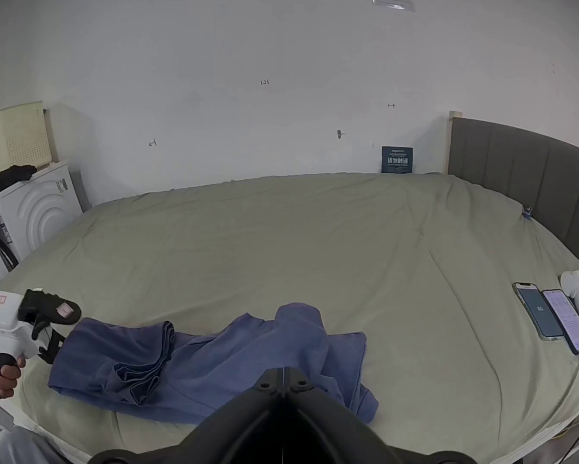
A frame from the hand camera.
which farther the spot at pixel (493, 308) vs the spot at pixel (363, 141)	spot at pixel (363, 141)
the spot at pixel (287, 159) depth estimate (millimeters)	1237
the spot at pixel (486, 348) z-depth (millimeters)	251
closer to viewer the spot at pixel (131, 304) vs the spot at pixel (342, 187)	spot at pixel (131, 304)
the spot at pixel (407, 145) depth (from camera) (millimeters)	1178
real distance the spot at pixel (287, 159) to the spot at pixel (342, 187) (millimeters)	454
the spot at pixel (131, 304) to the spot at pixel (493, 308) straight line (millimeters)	662
